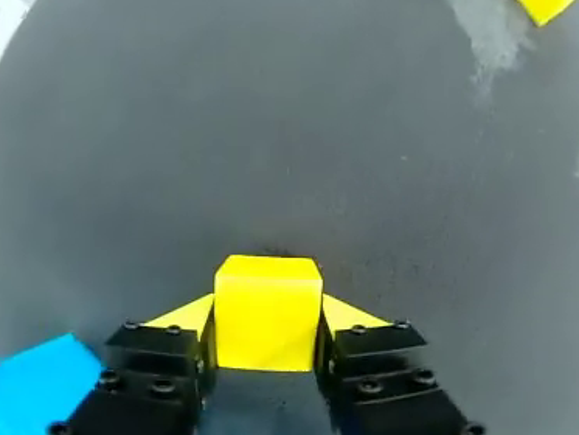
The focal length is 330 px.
Point x=385, y=255 or the small yellow cube @ x=266, y=313: which one is farther away from the camera?
[A] point x=385, y=255
[B] the small yellow cube @ x=266, y=313
A
What's the camera depth reading for point x=388, y=112?
[A] 26mm
[B] 12mm
[C] 56mm
[D] 120mm
D
Judging from the image, how far is the small yellow cube @ x=266, y=313 from point x=388, y=112?
[A] 20mm
[B] 42mm
[C] 87mm
[D] 178mm
C
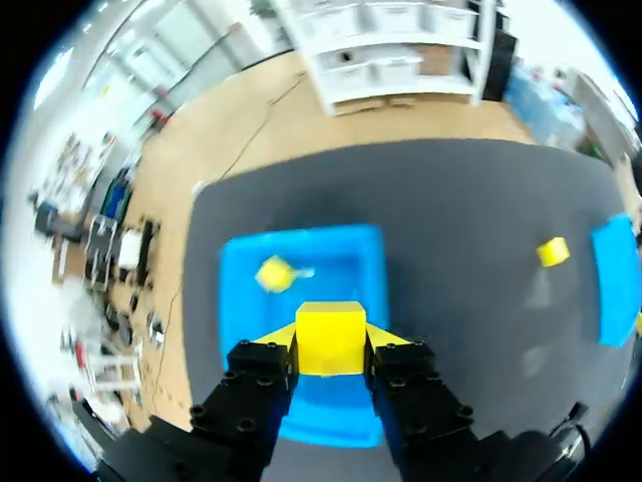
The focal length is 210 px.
Point x=368, y=424 or the yellow cube @ x=330, y=338: which one is farther away from the camera?
[A] point x=368, y=424
[B] the yellow cube @ x=330, y=338
A
What's the camera depth reading for point x=471, y=100?
[A] 1011mm
[B] 3452mm
[C] 1868mm
[D] 6377mm
A
Judging from the image, how far is point x=343, y=130 from the yellow cube @ x=330, y=338?
[A] 2045mm
[B] 1367mm
B
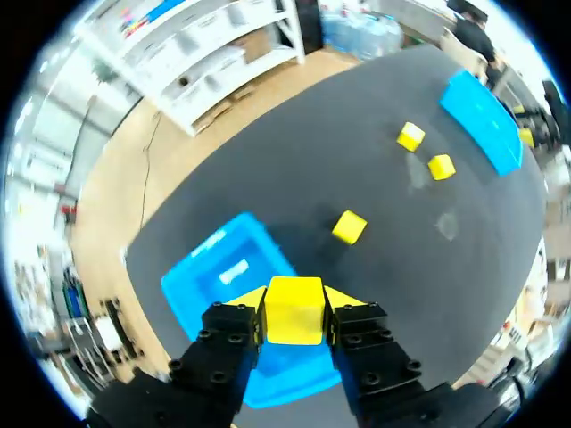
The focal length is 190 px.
Point x=322, y=70 or the held cube @ x=294, y=308: which one is farther away from the camera?
[A] the held cube @ x=294, y=308
[B] point x=322, y=70
B
What's the camera depth reading for point x=385, y=198?
[A] 1046mm
[B] 511mm
[C] 2140mm
[D] 250mm
D
Judging from the image, how far is the held cube @ x=294, y=308 from point x=442, y=292?
[A] 164mm
[B] 271mm
[C] 448mm
B
